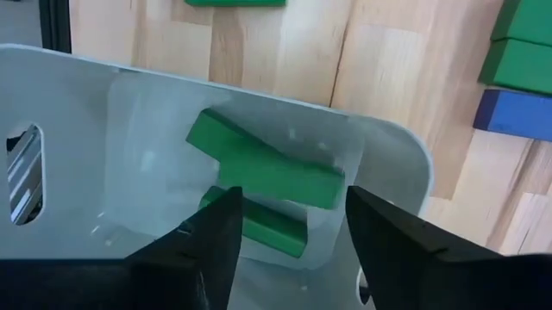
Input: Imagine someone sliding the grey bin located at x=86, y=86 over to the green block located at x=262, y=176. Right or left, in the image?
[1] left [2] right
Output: 2
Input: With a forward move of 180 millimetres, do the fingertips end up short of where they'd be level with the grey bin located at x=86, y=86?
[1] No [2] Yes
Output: 1
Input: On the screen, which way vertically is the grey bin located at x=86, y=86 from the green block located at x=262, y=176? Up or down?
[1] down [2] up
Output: 2
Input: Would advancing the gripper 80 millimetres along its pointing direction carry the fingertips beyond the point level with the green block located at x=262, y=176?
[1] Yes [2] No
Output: 1
